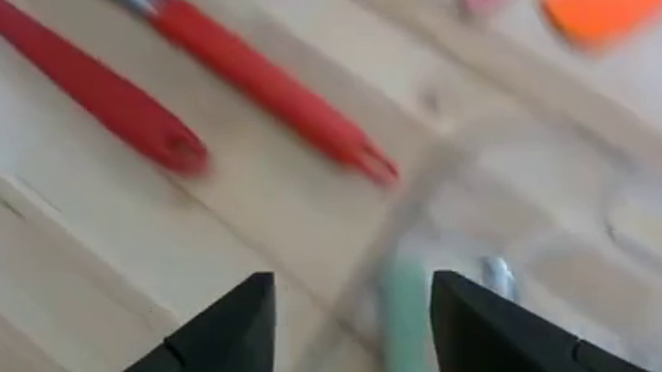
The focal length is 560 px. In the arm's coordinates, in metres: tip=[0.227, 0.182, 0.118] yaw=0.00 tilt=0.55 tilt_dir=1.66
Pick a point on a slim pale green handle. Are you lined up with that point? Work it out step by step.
Slim pale green handle: pixel (405, 280)
Going straight down, the gripper lands at: (354, 304)
Gap right in the image ≈ 0.021 m
Gap up in the image ≈ 0.009 m
Image right, in the arm's axes = (cos(yaw), sin(yaw)) = (cos(0.00), sin(0.00)) = (1.000, 0.000)
Image up, in the arm's axes = (-sin(yaw), cos(yaw)) = (0.000, 1.000)
Move = gap right · image right + gap up · image up = 0.021 · (1.000, 0.000) + 0.009 · (0.000, 1.000) = (0.021, 0.009) m
Goal = tip + move = (0.227, 0.182) + (0.021, 0.009) = (0.248, 0.191) m
Length of the move = √(0.021² + 0.009²) = 0.023 m
Lined up (within 0.02 m)? 0.023 ≥ 0.02, so no
